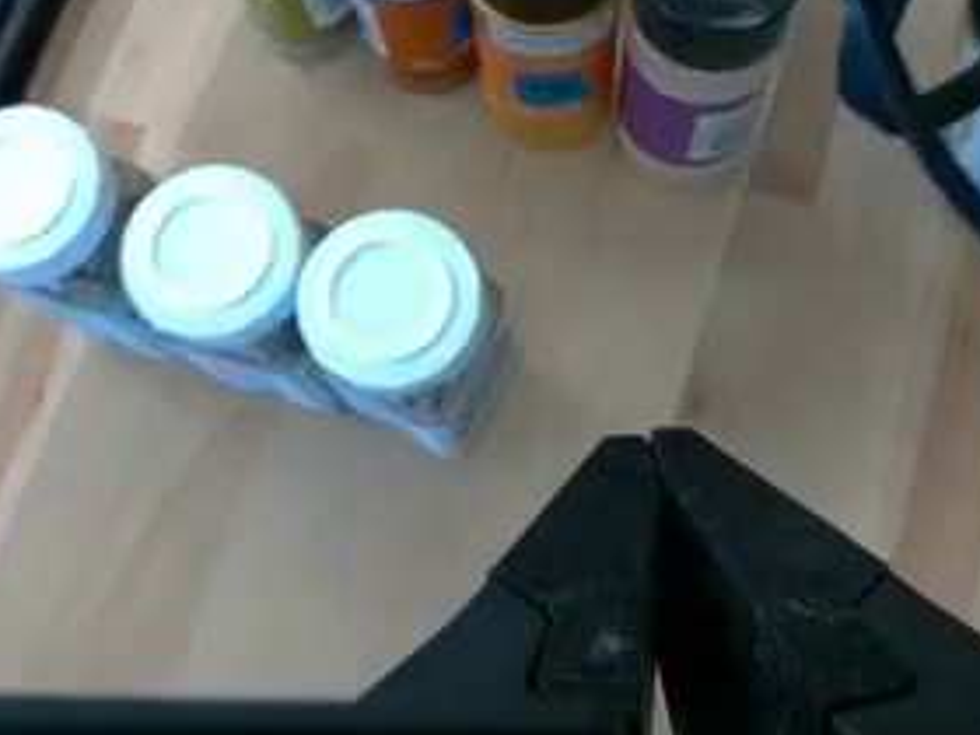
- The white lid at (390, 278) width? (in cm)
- roughly 4.4cm
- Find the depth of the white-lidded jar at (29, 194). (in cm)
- roughly 28.6cm
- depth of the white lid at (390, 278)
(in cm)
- roughly 27.8cm
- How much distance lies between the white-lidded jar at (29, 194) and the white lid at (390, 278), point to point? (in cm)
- roughly 9.5cm
